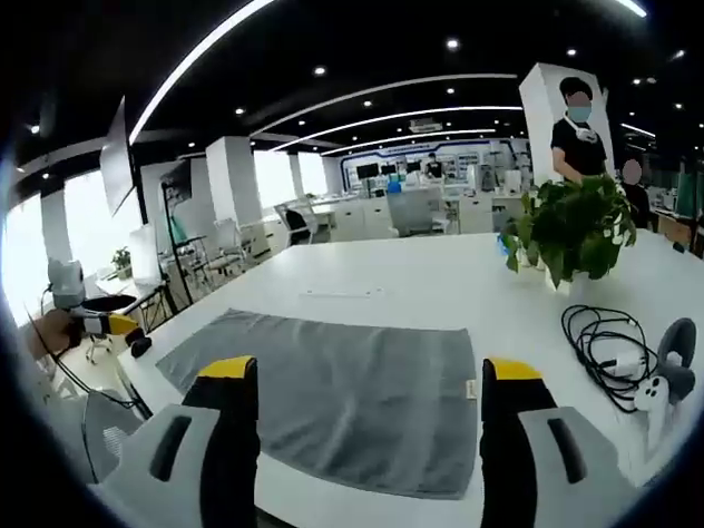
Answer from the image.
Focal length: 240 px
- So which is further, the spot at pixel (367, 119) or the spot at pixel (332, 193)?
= spot at pixel (332, 193)
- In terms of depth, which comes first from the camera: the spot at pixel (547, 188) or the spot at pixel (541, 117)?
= spot at pixel (547, 188)
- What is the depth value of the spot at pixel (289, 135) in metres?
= 5.34
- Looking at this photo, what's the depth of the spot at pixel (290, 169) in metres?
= 5.83
